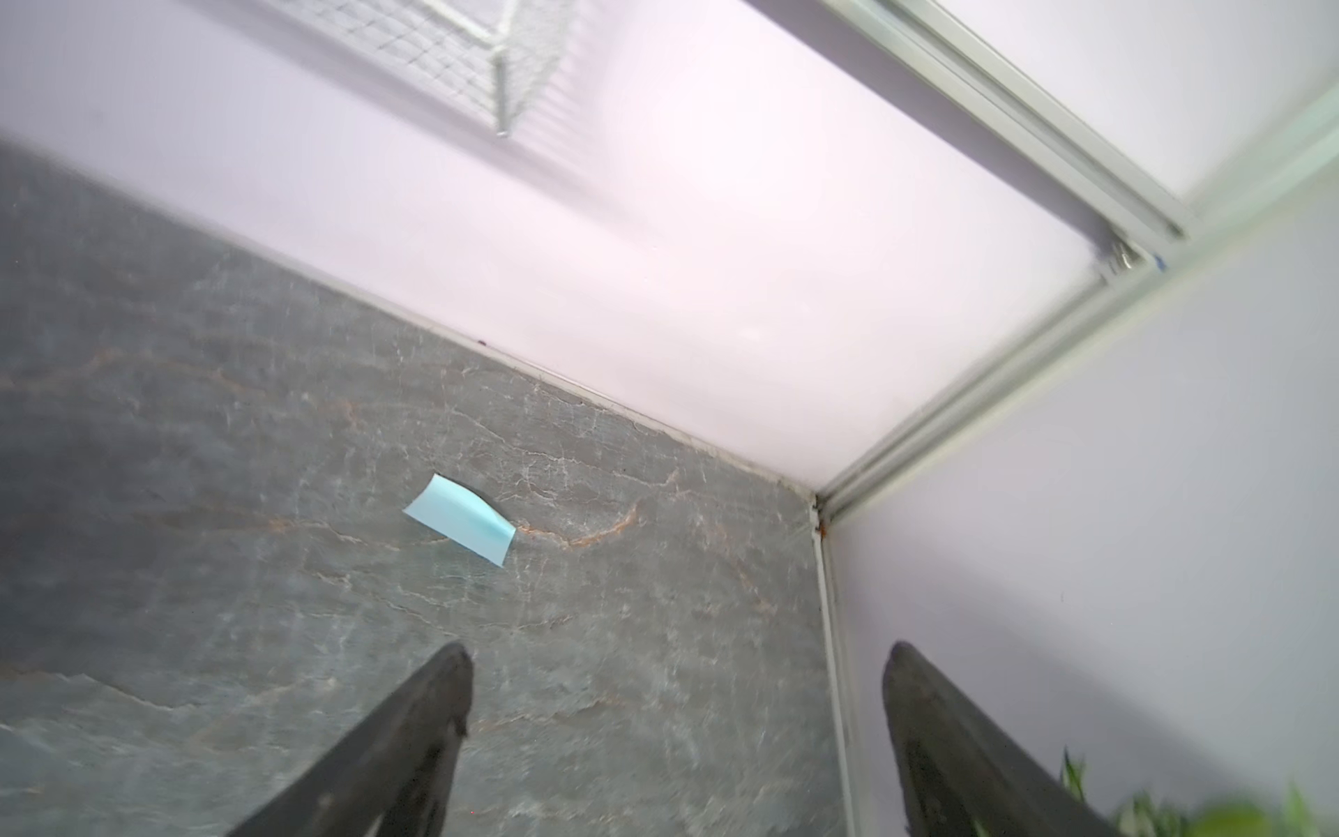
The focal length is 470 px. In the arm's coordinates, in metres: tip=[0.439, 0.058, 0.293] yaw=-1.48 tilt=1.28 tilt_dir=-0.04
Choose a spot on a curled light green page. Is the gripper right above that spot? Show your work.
Curled light green page: pixel (448, 507)
Where the gripper would land: (481, 830)
Error right in the image ~ -0.080 m
Error up in the image ~ 0.181 m
Image right, in the arm's axes = (cos(yaw), sin(yaw)) = (cos(-1.48), sin(-1.48)) = (0.091, -0.996)
Image up, in the arm's axes = (-sin(yaw), cos(yaw)) = (0.996, 0.091)
Move = error right * image right + error up * image up = -0.080 * (0.091, -0.996) + 0.181 * (0.996, 0.091) = (0.173, 0.096) m
Target = tip + move = (0.439, 0.058) + (0.173, 0.096) = (0.612, 0.154) m
Length of the move = sqrt(0.173**2 + 0.096**2) = 0.198 m
Lined up (within 0.02 m)? 0.198 >= 0.02, so no
